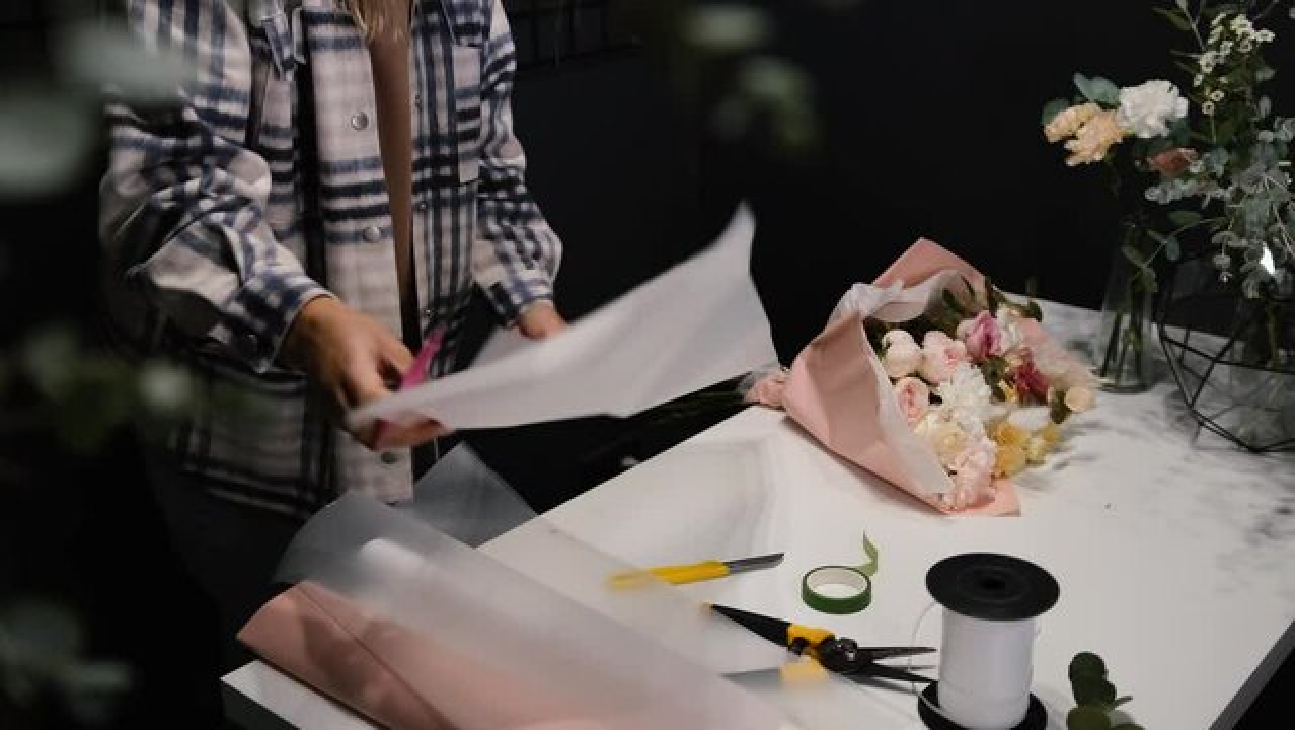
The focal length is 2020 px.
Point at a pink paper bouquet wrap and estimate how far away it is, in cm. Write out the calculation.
Position in the image: (866, 390)
Endpoints: (886, 272), (906, 491)
Span in pixels = √((906 - 886)² + (491 - 272)²) = 220 px
True span ≈ 22.7 cm
Depth = focal length · true span / span in pixels = 2020 · 22.7 / 220 = 208.4 cm
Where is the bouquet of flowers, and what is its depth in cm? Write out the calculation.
Position in the image: (937, 382)
Endpoints: (799, 353), (1091, 406)
Span in pixels = √((1091 - 799)² + (406 - 353)²) = 297 px
True span ≈ 30.8 cm
Depth = focal length · true span / span in pixels = 2020 · 30.8 / 297 = 209.5 cm
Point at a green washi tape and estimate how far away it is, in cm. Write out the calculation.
Position in the image: (842, 585)
Endpoints: (805, 603), (876, 566)
Span in pixels = √((876 - 805)² + (603 - 566)²) = 80 px
True span ≈ 7.2 cm
Depth = focal length · true span / span in pixels = 2020 · 7.2 / 80 = 181.8 cm
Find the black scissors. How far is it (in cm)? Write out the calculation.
Position in the image: (827, 647)
Endpoints: (712, 609), (933, 680)
Span in pixels = √((933 - 712)² + (680 - 609)²) = 232 px
True span ≈ 19.7 cm
Depth = focal length · true span / span in pixels = 2020 · 19.7 / 232 = 171.5 cm
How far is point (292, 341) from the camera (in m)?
1.61
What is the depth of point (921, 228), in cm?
277.8
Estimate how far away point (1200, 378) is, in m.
2.15
